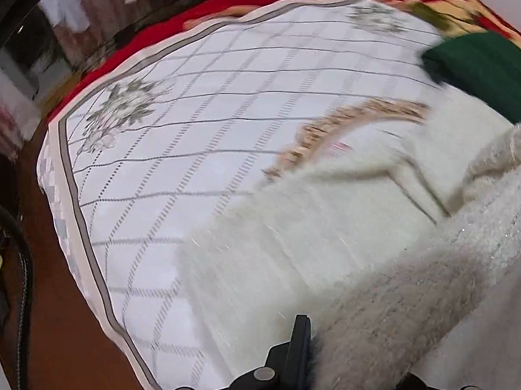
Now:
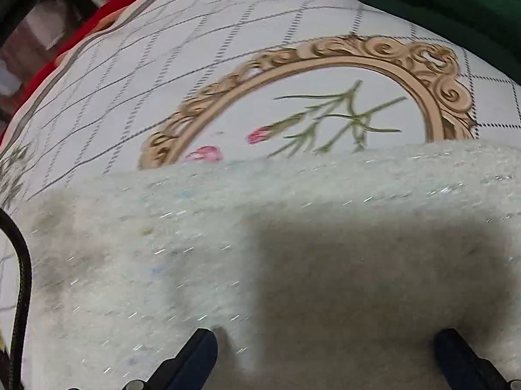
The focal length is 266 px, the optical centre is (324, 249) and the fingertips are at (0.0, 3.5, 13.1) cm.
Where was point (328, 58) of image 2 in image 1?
[409, 115]
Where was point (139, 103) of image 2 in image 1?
[291, 98]
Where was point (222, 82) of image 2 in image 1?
[351, 110]
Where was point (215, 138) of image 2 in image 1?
[352, 143]
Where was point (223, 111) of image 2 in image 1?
[354, 128]
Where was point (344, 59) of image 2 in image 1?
[417, 119]
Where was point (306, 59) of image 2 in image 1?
[398, 113]
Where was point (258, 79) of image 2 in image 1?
[372, 115]
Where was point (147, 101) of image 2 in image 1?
[297, 99]
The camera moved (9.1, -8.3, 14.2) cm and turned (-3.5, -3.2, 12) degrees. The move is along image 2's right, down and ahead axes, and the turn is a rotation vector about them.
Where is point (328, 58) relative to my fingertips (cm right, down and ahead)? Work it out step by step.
Match in image 1: (409, 115)
Lens distortion: too large to triangulate
Depth by eye ≈ 16.6 cm
Right of the camera ≈ 0.3 cm
Down from the camera ≈ -14.8 cm
From the fingertips = (right, down, depth) − fingertips = (0.3, -14.8, 16.6) − (0.0, 3.5, 13.1) = (0.3, -18.3, 3.5) cm
Would closing now pinch that exact spot? no
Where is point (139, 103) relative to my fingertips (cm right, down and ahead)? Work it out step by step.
Match in image 1: (291, 98)
Lens distortion: too large to triangulate
Depth by eye ≈ 16.6 cm
Right of the camera ≈ -16.4 cm
Down from the camera ≈ -13.0 cm
From the fingertips = (right, down, depth) − fingertips = (-16.4, -13.0, 16.6) − (0.0, 3.5, 13.1) = (-16.4, -16.5, 3.5) cm
Would closing now pinch that exact spot? no
